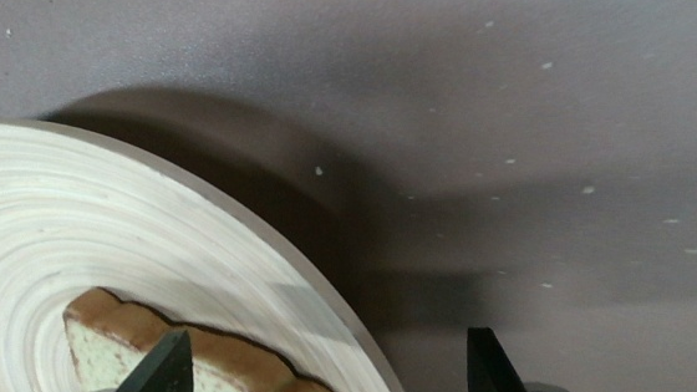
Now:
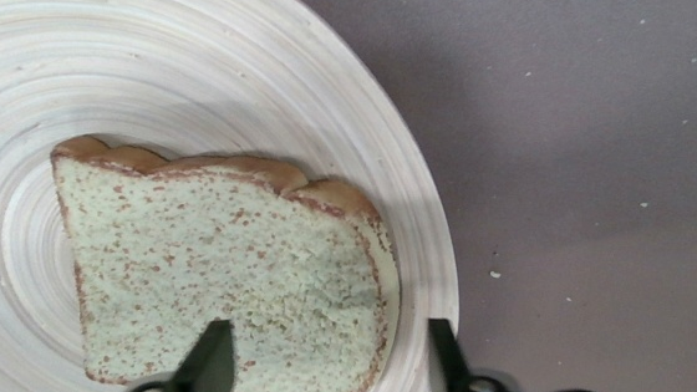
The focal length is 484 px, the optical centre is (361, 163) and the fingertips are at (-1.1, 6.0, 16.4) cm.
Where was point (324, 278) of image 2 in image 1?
out of view
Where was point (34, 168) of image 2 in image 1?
[58, 305]
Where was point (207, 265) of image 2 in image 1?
out of view
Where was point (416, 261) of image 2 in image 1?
out of view
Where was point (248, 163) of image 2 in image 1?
[233, 358]
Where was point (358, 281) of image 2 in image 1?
out of view
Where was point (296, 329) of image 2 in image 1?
out of view
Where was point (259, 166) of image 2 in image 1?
[243, 363]
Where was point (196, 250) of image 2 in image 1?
out of view
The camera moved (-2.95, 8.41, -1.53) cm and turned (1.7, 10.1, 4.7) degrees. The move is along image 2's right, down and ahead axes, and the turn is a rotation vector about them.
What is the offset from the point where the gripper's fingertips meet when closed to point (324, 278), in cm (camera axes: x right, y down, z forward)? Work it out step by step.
Match in image 1: out of view, so can't triangulate
Depth by eye ≈ 18.4 cm
Right of the camera = (x - centre x) × depth / focal length = (324 - 361) × 18.4 / 484 = -1.4 cm
Down from the camera = (y - centre y) × depth / focal length = (278 - 163) × 18.4 / 484 = 4.4 cm
From the fingertips = (right, down, depth) - fingertips = (-1.4, 4.4, 18.4) - (-1.1, 6.0, 16.4) = (-0.3, -1.6, 2.0) cm
If I closed now, would that point be between the fingertips? no
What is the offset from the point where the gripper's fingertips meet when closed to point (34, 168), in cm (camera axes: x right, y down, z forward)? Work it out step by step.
Match in image 1: (58, 305)
Lens distortion: small
Without the rotation = (58, 305) rotated by (-1.7, -10.1, -4.7) degrees = (-65, 374)
Parallax in y = 374 - 168 = 206 px
Pixels from centre = 374 - 163 = 211 px
Depth = (focal length × move down - pixels from centre × move ahead) / parallax = (484 × 8.41 - 211 × (-1.53)) / 206 = (4070.44 - (-322.83)) / 206 = 4393.27 / 206 = 21.3 cm
Right of the camera ≈ -14.6 cm
Down from the camera ≈ 0.2 cm
From the fingertips = (right, down, depth) - fingertips = (-14.6, 0.2, 21.3) - (-1.1, 6.0, 16.4) = (-13.5, -5.8, 4.9) cm
If I closed now, would that point be between the fingertips? no
